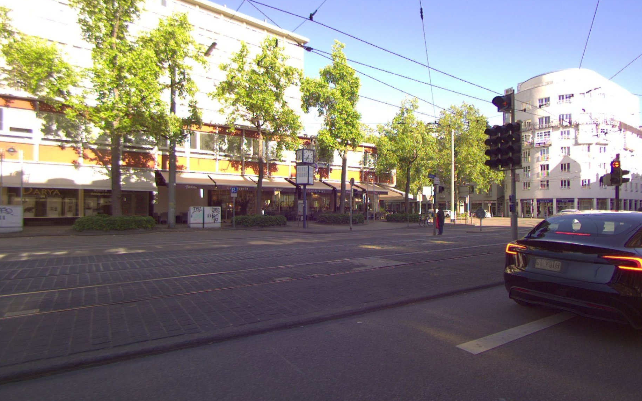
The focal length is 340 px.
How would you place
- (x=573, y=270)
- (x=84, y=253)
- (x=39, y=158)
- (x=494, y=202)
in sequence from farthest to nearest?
(x=494, y=202), (x=39, y=158), (x=84, y=253), (x=573, y=270)

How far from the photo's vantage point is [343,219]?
28.7 m

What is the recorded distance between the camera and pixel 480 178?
211 feet

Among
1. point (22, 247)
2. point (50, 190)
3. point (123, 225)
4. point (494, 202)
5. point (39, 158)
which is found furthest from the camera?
point (494, 202)

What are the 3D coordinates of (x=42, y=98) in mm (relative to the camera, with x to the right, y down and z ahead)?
(-17573, -6157, 22069)

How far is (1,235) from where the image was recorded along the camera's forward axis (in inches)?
649

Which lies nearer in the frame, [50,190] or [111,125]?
[111,125]

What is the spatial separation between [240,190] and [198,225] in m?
9.29

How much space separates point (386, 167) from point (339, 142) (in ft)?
40.7

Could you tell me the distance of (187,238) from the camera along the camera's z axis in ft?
53.4

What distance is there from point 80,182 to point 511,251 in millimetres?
25339

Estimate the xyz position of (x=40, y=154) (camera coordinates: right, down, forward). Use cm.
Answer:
(-1769, -279, 2206)

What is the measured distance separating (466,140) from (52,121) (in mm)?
63917

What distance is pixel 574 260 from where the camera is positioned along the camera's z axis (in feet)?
12.9

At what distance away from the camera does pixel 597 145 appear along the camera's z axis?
193ft

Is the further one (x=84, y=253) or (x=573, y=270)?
(x=84, y=253)

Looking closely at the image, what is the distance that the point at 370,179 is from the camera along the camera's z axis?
125ft

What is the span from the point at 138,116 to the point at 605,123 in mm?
71158

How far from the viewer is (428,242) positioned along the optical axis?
12939 mm

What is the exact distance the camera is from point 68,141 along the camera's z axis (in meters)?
22.9

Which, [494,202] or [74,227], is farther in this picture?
[494,202]

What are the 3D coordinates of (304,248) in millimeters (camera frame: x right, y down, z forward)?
(-535, 1470, 10992)

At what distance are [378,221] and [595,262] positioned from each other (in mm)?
27341
